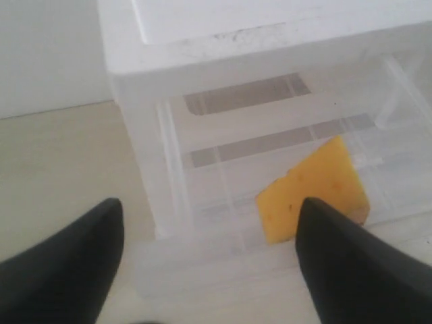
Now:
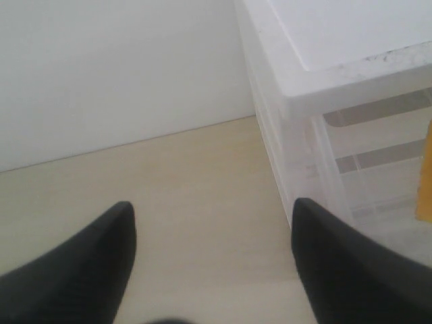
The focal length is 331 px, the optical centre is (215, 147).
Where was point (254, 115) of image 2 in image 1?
hidden
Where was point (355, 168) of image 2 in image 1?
[215, 161]
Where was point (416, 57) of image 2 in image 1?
[267, 38]
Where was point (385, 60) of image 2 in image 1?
[234, 39]
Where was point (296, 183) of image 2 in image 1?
[151, 178]
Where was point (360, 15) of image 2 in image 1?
out of view
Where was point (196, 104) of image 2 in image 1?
[58, 80]
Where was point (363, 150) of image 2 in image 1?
[224, 141]
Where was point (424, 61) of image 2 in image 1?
[274, 44]
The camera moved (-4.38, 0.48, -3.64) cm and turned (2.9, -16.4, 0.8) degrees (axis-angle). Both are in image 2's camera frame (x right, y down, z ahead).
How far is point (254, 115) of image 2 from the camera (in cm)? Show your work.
Match in image 1: hidden, so can't triangulate
Depth ~ 55.3 cm
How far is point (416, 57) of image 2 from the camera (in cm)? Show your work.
Match in image 1: (267, 38)
Lens distortion: small
Without the rotation = (267, 38) rotated by (-2.9, 16.4, -0.8) degrees = (368, 46)
Shift in x = 368 - 416 = -48 px
Pixels from centre = 368 - 215 = 153 px
Depth = (focal length * move right - pixels from centre * move ahead) / shift = (331 * (-4.38) - 153 * (-3.64)) / (-48) = (-1449.78 - (-556.92)) / (-48) = -892.86 / (-48) = 18.6 cm
